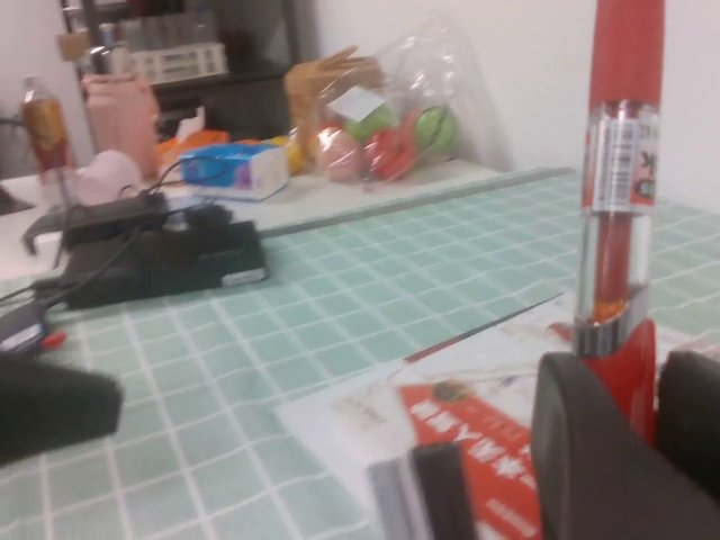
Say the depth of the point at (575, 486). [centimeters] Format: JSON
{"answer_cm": 7}
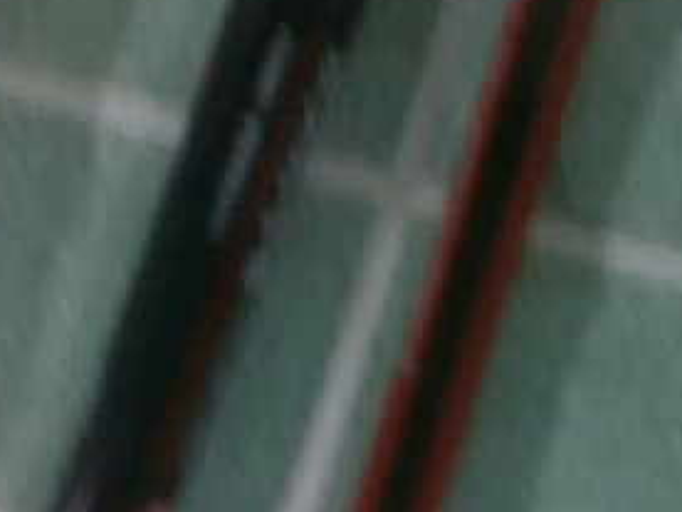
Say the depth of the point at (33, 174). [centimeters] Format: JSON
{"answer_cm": 14}
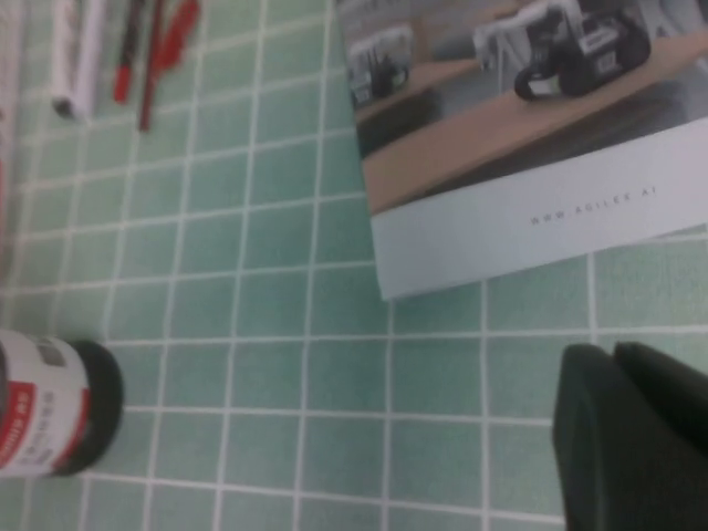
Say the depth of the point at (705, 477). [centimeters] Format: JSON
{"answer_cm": 7}
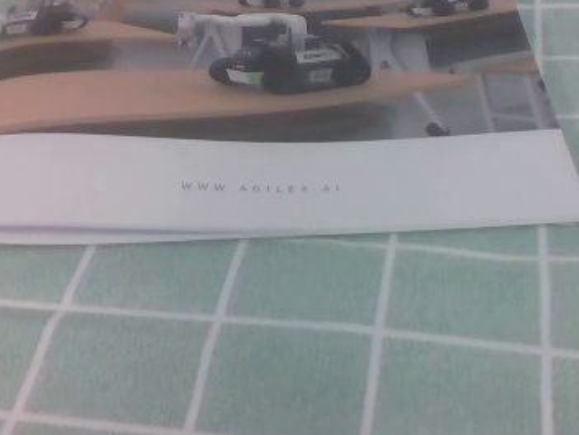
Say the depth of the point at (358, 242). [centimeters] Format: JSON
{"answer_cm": 32}
